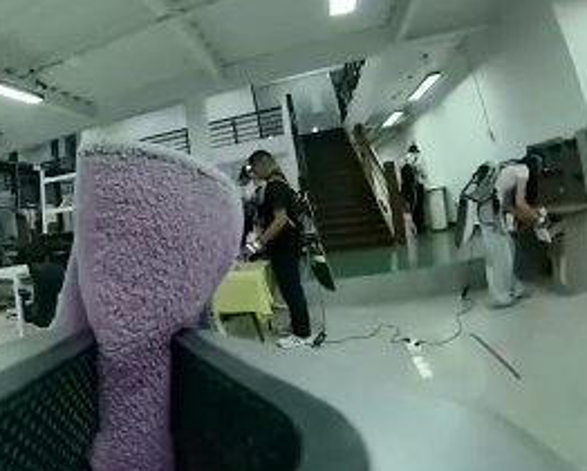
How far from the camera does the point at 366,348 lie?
2883 millimetres

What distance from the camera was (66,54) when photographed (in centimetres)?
254.2

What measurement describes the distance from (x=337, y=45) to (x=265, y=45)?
855 mm

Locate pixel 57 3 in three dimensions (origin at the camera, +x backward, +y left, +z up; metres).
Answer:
(-1.786, 1.678, 1.814)

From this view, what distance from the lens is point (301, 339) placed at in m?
3.08

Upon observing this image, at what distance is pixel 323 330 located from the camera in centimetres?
317.3

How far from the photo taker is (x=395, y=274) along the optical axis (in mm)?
4070

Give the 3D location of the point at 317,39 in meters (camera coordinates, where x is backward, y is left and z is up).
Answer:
(-3.777, -0.419, 2.231)

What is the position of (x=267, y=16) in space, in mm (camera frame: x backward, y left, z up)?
(-3005, 102, 2101)

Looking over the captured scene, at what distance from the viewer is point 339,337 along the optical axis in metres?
3.17

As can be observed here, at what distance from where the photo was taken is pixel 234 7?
8.776ft

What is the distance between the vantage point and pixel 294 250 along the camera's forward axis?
3065 mm

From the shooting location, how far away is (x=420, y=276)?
159.68 inches

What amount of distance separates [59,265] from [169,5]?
237.0 centimetres

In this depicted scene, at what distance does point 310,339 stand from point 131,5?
3237 millimetres
